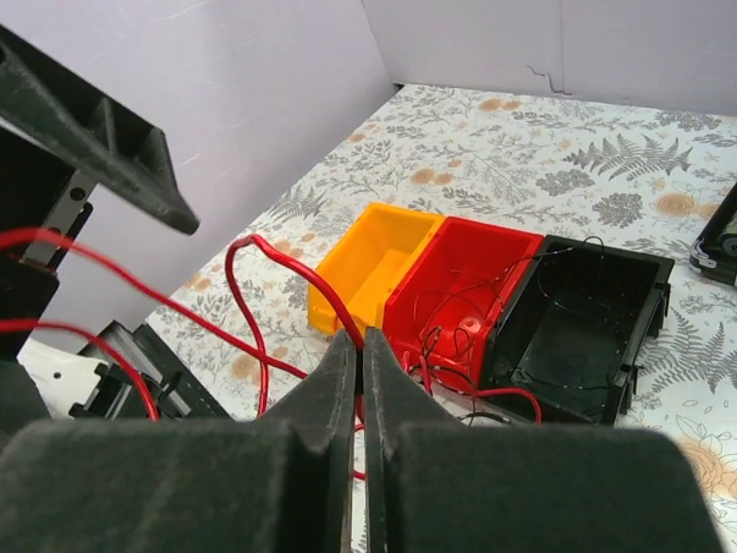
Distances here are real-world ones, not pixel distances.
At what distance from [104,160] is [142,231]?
0.723 m

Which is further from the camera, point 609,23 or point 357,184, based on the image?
point 357,184

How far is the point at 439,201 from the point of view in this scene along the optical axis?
726 millimetres

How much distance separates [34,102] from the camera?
0.484ft

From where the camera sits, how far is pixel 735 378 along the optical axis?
420 millimetres

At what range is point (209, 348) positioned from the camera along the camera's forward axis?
2.276 feet

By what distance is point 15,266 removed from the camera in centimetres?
19.5

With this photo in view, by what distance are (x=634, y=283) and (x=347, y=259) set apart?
1.082 feet

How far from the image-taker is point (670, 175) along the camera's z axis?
1.961ft

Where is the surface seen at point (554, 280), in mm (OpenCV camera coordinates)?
(197, 5, 510)

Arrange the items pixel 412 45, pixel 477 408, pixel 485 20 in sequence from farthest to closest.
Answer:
pixel 412 45 > pixel 485 20 > pixel 477 408

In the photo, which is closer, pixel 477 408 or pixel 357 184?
pixel 477 408

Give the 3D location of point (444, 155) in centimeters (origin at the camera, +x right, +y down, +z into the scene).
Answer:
(12.6, -20.0, 79.8)

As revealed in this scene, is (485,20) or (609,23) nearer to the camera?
(609,23)

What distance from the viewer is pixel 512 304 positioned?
18.03 inches

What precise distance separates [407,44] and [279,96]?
0.279 m

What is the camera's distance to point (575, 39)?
28.17 inches

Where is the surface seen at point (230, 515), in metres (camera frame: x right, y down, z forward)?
(-0.009, 0.015, 0.030)

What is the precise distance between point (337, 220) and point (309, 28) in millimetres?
387

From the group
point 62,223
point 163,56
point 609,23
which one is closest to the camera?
point 62,223

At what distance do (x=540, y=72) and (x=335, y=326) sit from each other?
0.557 meters

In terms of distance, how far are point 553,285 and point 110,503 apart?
1.732 ft

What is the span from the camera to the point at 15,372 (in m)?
0.185
